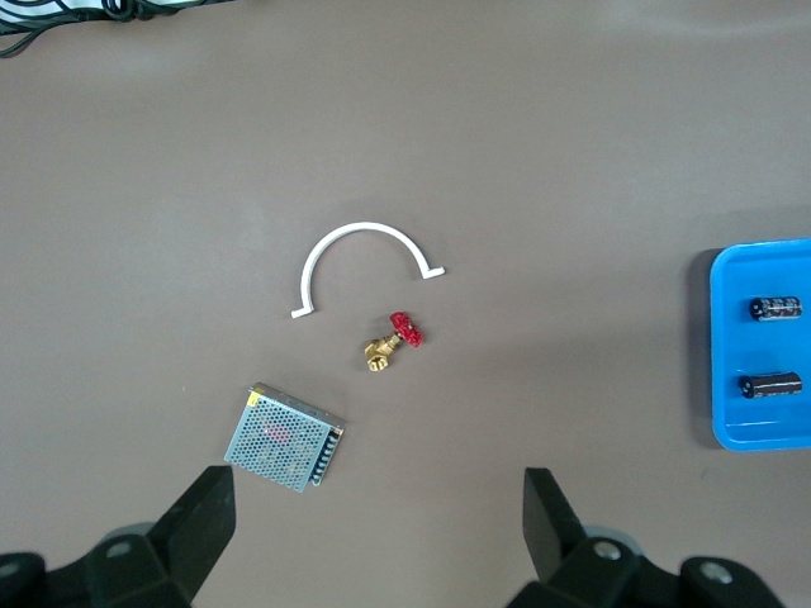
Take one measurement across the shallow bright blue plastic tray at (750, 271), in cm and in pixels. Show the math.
Actual size ≈ 26.0 cm
Edge pixels: (760, 243), (760, 449)
Apparent size = 449 − 243 = 206 px
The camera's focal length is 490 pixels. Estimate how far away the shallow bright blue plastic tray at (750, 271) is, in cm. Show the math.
Distance from the camera = focal length × actual size / apparent size = 490 × 26.0 / 206 = 61.8 cm
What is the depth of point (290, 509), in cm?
66.8
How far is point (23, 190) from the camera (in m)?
0.630
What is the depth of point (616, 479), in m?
0.659
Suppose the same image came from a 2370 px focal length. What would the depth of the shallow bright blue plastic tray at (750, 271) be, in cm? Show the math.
Distance from the camera = focal length × actual size / apparent size = 2370 × 26.0 / 206 = 299.1 cm
